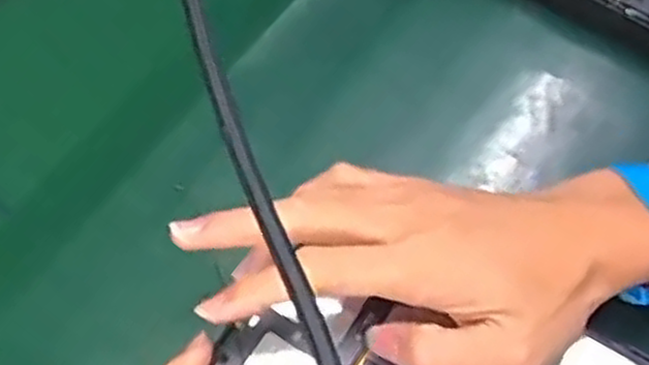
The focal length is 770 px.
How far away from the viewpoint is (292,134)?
0.470 meters

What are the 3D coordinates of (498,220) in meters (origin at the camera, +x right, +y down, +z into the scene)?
(0.077, 0.016, 0.353)

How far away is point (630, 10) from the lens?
46.9 centimetres

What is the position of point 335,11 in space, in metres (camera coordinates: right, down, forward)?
(0.007, -0.109, 0.485)

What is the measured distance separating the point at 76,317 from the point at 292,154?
0.506ft

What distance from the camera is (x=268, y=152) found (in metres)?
0.470

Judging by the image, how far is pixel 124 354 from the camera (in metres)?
0.399

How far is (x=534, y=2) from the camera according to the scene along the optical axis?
0.496 m

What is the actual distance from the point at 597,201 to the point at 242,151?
22.9 cm

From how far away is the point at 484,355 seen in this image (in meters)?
0.330

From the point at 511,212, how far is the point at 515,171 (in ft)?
0.297

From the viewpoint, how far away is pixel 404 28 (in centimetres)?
48.8

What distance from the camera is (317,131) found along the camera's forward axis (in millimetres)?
468

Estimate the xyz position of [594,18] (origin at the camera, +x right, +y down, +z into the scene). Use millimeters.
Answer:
(166, -102, 483)

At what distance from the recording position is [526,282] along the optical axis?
0.339 m

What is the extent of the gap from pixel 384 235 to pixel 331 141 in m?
0.135
